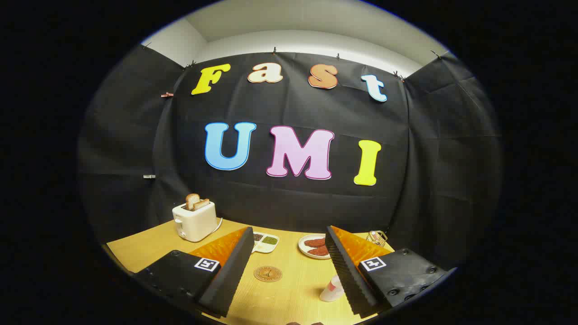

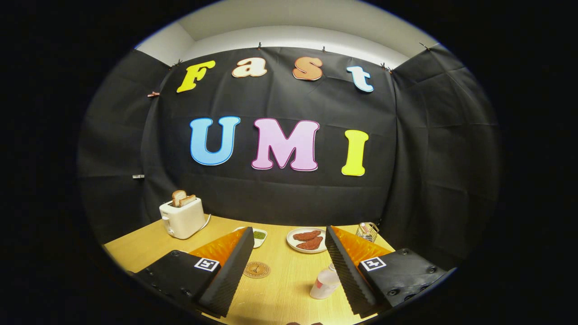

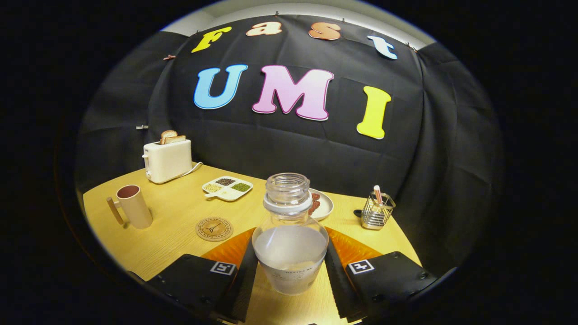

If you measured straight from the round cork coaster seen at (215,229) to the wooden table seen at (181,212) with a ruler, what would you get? 132 millimetres.
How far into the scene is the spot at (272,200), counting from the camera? 95 millimetres.
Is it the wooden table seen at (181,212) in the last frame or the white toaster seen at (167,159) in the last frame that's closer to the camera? The wooden table.
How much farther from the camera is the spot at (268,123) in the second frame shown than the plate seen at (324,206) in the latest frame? 292 millimetres.
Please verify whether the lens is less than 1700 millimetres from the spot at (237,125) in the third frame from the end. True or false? True.
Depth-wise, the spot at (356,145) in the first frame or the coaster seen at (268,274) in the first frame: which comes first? The coaster seen at (268,274) in the first frame.
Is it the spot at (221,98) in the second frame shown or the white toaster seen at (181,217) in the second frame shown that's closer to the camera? The white toaster seen at (181,217) in the second frame shown.
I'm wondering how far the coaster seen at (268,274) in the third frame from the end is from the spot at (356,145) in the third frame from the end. 830 millimetres.
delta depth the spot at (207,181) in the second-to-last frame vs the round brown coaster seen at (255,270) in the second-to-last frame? 403 millimetres.
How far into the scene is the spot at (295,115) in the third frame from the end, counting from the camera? 787 millimetres.
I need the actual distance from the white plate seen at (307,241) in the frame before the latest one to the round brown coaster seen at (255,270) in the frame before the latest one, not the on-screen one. 273 millimetres.
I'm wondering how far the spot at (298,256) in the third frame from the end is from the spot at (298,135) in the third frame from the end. 681 millimetres.
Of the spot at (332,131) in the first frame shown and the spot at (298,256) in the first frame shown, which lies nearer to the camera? The spot at (298,256) in the first frame shown.
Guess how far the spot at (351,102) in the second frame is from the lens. 781 millimetres.
